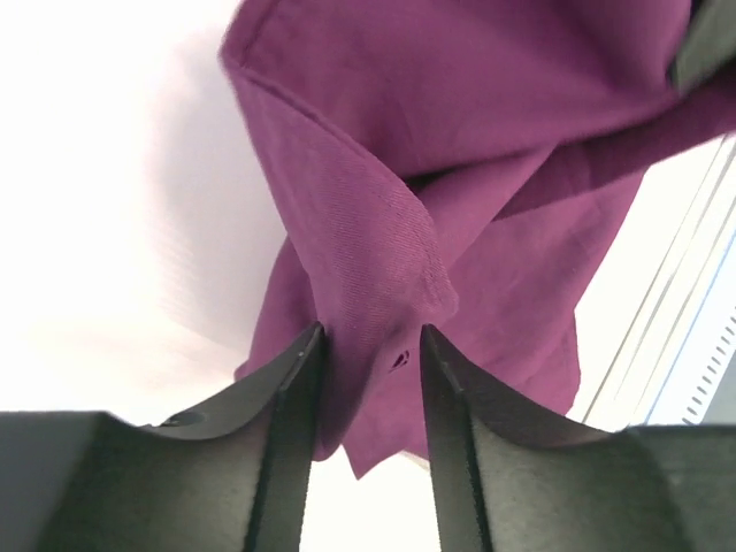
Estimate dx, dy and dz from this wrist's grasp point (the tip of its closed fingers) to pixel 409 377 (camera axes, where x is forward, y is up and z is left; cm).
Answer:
(10.7, -3.6, -2.1)

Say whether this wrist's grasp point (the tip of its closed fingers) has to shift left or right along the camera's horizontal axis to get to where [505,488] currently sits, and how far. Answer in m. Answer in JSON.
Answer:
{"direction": "right", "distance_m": 0.020}

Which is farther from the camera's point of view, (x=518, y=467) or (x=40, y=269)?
(x=40, y=269)

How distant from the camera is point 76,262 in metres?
0.23

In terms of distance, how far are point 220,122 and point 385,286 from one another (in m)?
0.18

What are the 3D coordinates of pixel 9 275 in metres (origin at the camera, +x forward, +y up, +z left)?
(0.224, 0.002, 0.185)

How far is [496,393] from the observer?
0.09 metres

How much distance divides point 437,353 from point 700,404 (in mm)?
431

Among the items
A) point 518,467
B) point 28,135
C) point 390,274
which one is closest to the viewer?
point 518,467

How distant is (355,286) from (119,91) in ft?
0.64

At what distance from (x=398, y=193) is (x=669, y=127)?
12.4cm

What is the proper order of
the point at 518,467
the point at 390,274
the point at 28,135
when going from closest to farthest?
the point at 518,467 < the point at 390,274 < the point at 28,135

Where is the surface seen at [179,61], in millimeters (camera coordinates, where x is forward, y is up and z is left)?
(244, 119, 107)

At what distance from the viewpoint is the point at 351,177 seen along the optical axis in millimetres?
121

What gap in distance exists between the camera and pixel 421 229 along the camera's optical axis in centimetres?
12.6

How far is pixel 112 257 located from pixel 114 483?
0.23 m

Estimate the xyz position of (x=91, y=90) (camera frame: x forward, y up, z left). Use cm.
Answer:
(23.0, 9.8, 14.7)

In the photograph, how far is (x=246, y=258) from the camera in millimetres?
264

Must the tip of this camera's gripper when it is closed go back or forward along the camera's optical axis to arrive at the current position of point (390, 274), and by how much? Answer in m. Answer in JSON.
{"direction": "back", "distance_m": 0.023}

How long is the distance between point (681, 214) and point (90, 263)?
456 mm

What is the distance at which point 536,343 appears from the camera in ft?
0.93

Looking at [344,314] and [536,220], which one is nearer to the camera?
[344,314]

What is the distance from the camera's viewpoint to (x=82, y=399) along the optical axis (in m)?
0.24

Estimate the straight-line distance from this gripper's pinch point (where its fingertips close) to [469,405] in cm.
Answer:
6.5

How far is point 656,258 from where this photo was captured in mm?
389

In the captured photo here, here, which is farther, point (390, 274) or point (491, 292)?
point (491, 292)

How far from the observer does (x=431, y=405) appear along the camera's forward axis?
0.433ft
